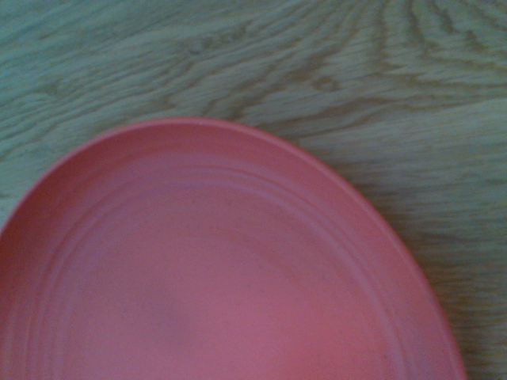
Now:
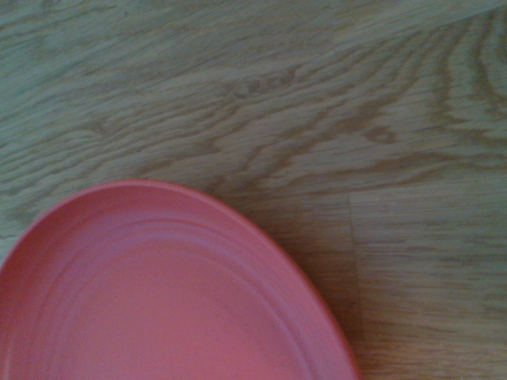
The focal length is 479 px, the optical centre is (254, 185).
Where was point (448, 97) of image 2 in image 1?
[385, 46]
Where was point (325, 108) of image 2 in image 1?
[274, 60]
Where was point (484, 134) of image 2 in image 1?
[417, 78]
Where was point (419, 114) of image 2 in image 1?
[360, 62]
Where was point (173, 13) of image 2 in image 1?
out of view
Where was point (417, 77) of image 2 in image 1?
[357, 28]
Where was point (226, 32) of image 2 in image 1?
out of view
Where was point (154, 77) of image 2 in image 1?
[108, 38]
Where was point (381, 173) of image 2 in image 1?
[327, 119]
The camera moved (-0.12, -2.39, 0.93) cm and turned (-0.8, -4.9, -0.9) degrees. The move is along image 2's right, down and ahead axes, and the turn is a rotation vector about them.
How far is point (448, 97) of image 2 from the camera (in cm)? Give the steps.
In image 1: (385, 46)
Lens distortion: small
With the camera's turn undone = (385, 46) rotated by (0.8, 4.9, 0.9) degrees = (433, 37)
Disparity in y = 37 - 97 = -60 px
Pixels from centre = 37 - 185 = -148 px
Depth = (focal length * move down - pixels from centre * move ahead) / disparity = (479 * (-2.39) - (-148) * 0.93) / (-60) = (-1144.81 - (-137.64)) / (-60) = -1007.17 / (-60) = 16.8 cm
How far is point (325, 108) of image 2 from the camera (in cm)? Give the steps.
In image 1: (274, 60)
Lens distortion: small
With the camera's turn undone = (274, 60) rotated by (0.8, 4.9, 0.9) degrees = (317, 53)
Disparity in y = 53 - 108 = -55 px
Pixels from centre = 53 - 185 = -132 px
Depth = (focal length * move down - pixels from centre * move ahead) / disparity = (479 * (-2.39) - (-132) * 0.93) / (-55) = (-1144.81 - (-122.76)) / (-55) = -1022.05 / (-55) = 18.6 cm
